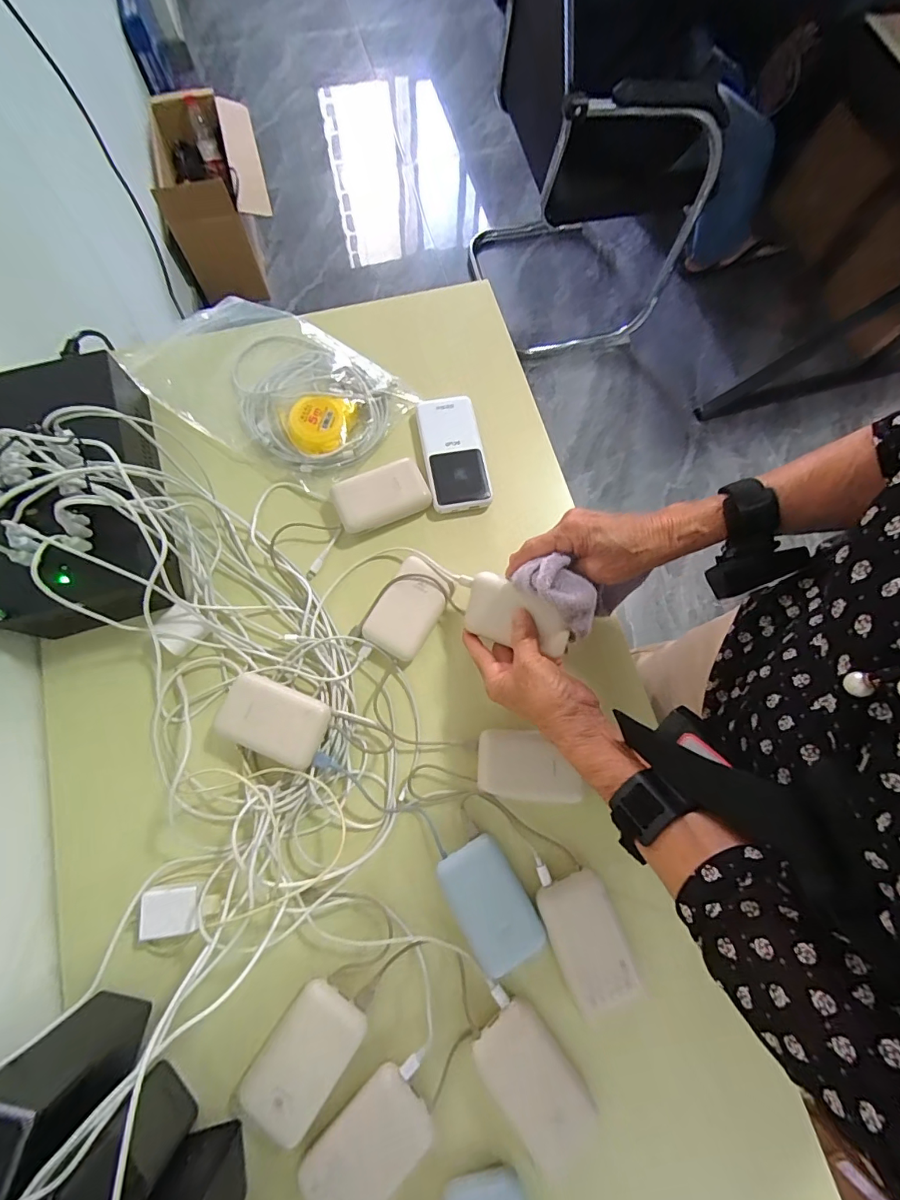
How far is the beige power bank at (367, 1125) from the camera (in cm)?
37.1
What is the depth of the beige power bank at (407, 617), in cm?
48.8
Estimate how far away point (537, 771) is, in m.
0.442
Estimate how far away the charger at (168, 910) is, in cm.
41.4
